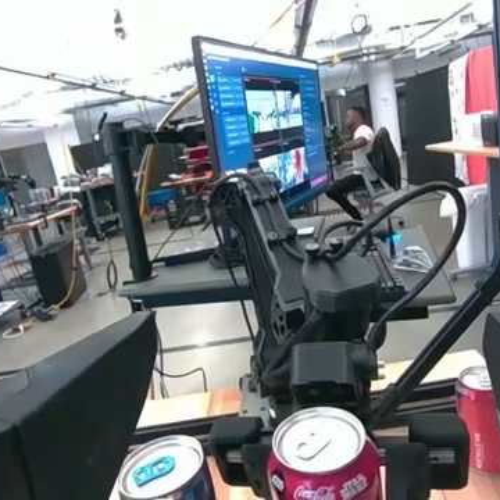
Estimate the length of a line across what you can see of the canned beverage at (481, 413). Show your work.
Actual size ≈ 12.9 cm
Endpoints: (470, 367), (495, 471)
Apparent size = √((495 - 470)² + (471 - 367)²) = 107 px
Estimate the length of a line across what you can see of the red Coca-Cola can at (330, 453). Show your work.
Actual size ≈ 5.9 cm
Endpoints: (271, 453), (378, 453)
Apparent size = 378 - 271 = 107 px
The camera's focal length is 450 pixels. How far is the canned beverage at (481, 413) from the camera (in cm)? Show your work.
Depth = focal length × actual size / apparent size = 450 × 12.9 / 107 = 54.3 cm
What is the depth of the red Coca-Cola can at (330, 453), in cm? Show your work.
Depth = focal length × actual size / apparent size = 450 × 5.9 / 107 = 24.8 cm
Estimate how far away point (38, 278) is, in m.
4.124
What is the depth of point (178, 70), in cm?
478.5
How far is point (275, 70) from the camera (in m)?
1.151
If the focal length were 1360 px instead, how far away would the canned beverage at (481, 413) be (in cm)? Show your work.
Depth = focal length × actual size / apparent size = 1360 × 12.9 / 107 = 164.0 cm
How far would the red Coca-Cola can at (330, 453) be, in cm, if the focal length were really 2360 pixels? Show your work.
Depth = focal length × actual size / apparent size = 2360 × 5.9 / 107 = 130.1 cm
